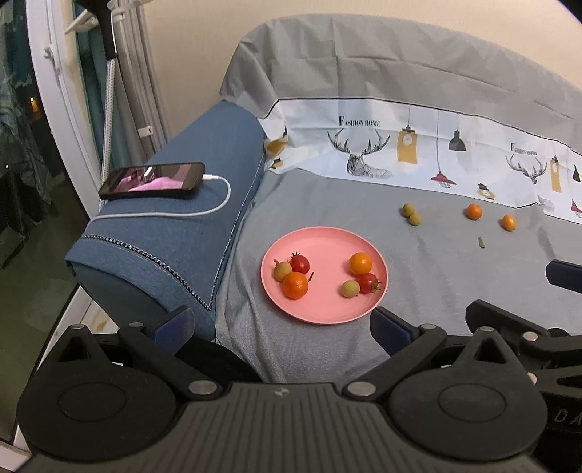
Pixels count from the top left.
**Question:** What's the camera depth reading for point (288, 466)?
**Answer:** 37 mm.

**Question:** depth from camera for point (429, 228)
**Answer:** 509 mm.

**Question:** Guess how far the matt pink plastic plate located at (324, 313) is from the lens.
**Answer:** 376 mm.

